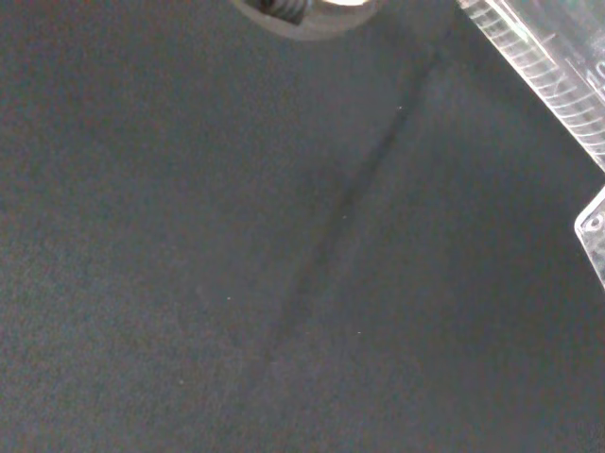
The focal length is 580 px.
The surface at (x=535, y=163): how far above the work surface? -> It's 0 mm up.
